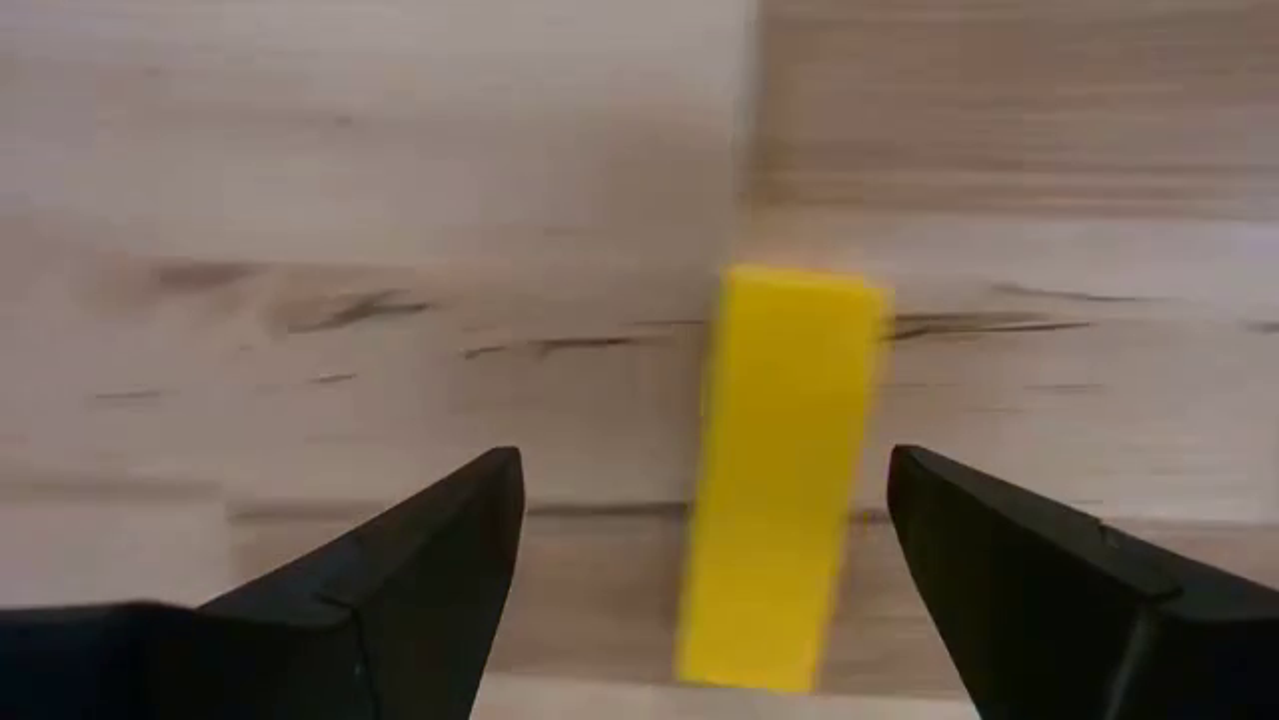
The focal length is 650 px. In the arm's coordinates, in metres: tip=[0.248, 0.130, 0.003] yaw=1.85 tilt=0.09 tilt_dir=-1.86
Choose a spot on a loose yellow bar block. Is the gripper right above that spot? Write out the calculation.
Loose yellow bar block: pixel (778, 481)
Where the gripper would land: (715, 456)
Offset right in the image: about 0.011 m
Offset up in the image: about -0.004 m
Image right, in the arm's axes = (cos(yaw), sin(yaw)) = (cos(1.85), sin(1.85)) = (-0.276, 0.961)
Image up, in the arm's axes = (-sin(yaw), cos(yaw)) = (-0.961, -0.276)
Move = offset right * image right + offset up * image up = 0.011 * (-0.276, 0.961) + (-0.004) * (-0.961, -0.276) = (0.001, 0.012) m
Target = tip + move = (0.248, 0.130) + (0.001, 0.012) = (0.249, 0.142) m
Distance to move = sqrt(0.001^2 + 0.012^2) = 0.012 m
Lined up (within 0.02 m)? 0.012 < 0.02, so yes
